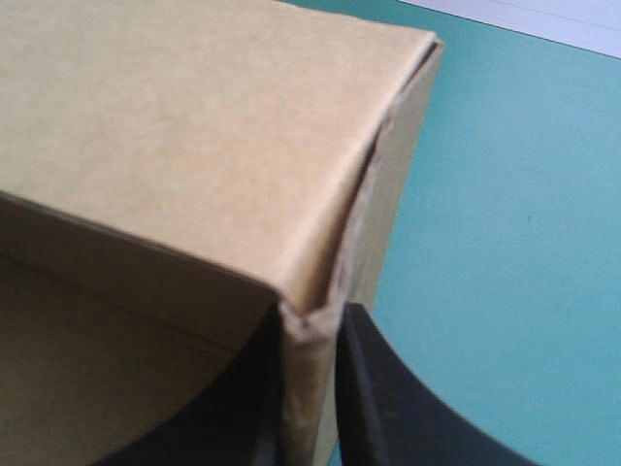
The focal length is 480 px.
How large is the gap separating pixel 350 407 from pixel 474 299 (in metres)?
0.204

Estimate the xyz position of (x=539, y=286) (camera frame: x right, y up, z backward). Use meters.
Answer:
(0.133, -0.044, -0.279)

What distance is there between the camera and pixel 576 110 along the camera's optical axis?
37.4 cm

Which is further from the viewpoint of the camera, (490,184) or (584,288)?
(490,184)

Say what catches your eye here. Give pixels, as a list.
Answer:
- back wall (194,116)

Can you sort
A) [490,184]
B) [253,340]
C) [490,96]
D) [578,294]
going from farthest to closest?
[490,96]
[490,184]
[578,294]
[253,340]

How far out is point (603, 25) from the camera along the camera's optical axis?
454 millimetres

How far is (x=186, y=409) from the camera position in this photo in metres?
0.074

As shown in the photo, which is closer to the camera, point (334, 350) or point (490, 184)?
point (334, 350)

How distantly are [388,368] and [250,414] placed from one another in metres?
0.028

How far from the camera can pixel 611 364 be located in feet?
0.822

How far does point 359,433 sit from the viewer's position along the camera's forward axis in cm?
7.7

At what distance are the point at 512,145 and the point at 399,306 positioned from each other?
0.531 ft

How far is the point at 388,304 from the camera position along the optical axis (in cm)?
27.1

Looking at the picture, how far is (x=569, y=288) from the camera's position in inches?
10.94

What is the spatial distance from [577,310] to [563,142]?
5.44 inches

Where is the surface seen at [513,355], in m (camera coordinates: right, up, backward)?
(0.107, -0.076, -0.254)

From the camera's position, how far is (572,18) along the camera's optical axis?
0.462 m
